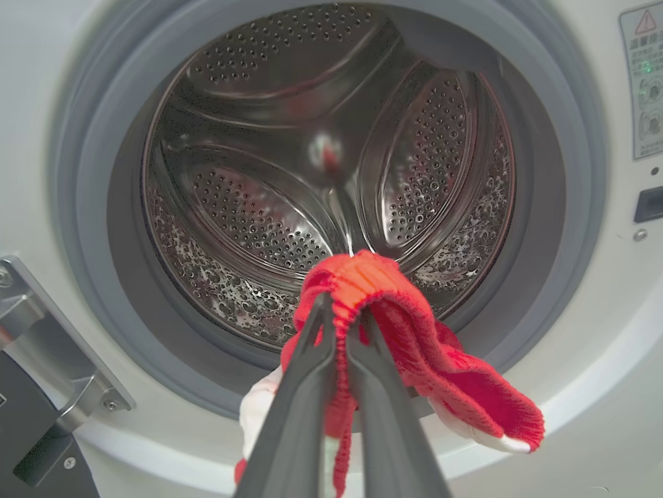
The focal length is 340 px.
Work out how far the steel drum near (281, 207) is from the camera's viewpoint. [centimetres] 50.9 cm.
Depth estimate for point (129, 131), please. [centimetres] 16.1 cm.
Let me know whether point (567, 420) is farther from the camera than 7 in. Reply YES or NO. YES.
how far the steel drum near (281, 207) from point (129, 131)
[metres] 0.349 m.
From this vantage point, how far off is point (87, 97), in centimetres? 15.0 cm.
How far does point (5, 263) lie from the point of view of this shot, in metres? 0.185 m.
